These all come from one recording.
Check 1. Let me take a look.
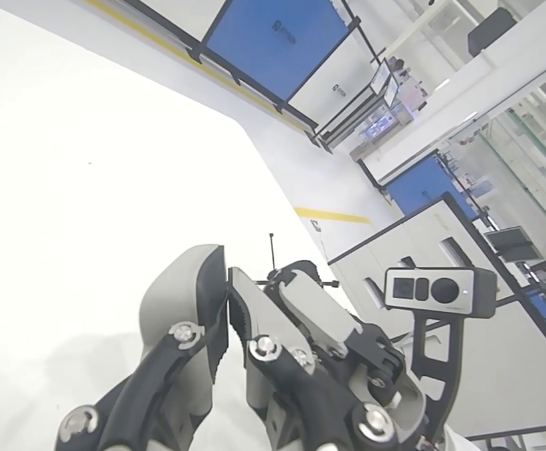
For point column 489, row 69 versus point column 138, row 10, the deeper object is point column 489, row 69.
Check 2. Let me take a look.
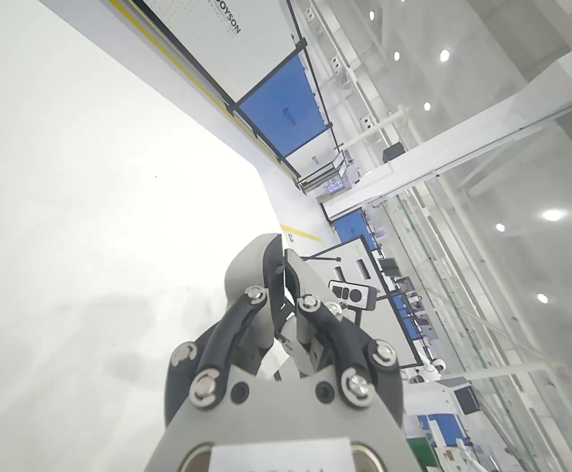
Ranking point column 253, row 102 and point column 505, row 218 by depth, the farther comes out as point column 505, row 218.
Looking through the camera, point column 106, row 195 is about 0.23 m away.
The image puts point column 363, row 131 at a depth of 4.27 m.
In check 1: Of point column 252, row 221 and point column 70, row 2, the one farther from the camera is point column 70, row 2.
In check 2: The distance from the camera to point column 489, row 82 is 2.52 m.
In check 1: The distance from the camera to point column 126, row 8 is 1.91 m.
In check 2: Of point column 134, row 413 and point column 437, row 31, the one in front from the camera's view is point column 134, row 413.
